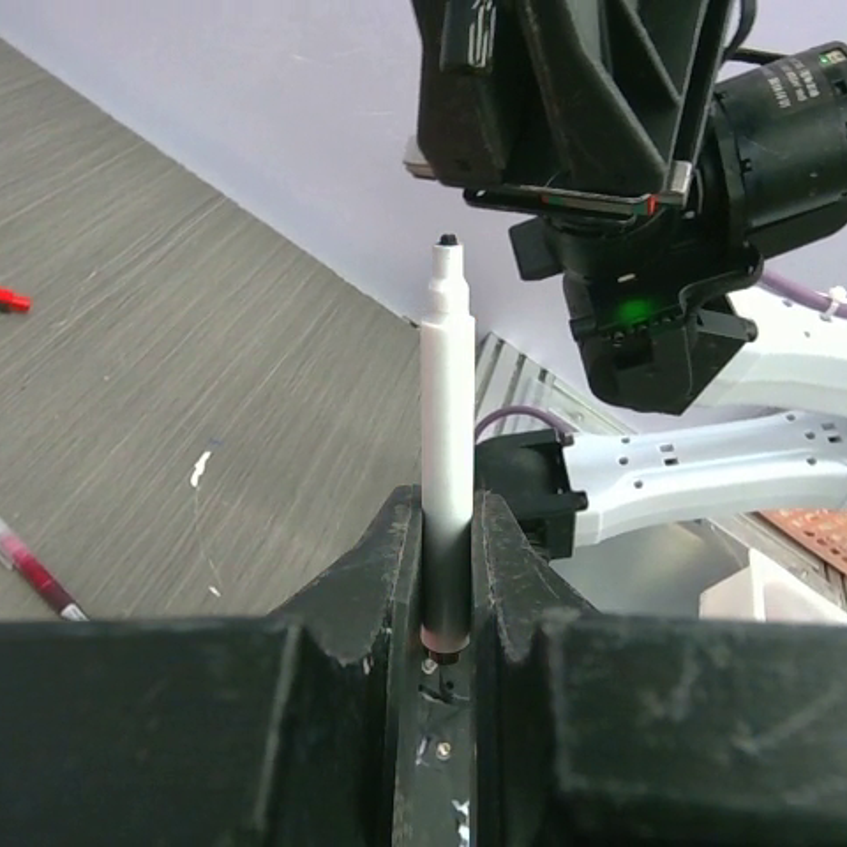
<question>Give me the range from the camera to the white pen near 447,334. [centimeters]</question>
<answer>Maybe 11.3 centimeters.</answer>
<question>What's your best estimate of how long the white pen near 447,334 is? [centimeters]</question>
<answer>Somewhere around 7.5 centimeters.</answer>
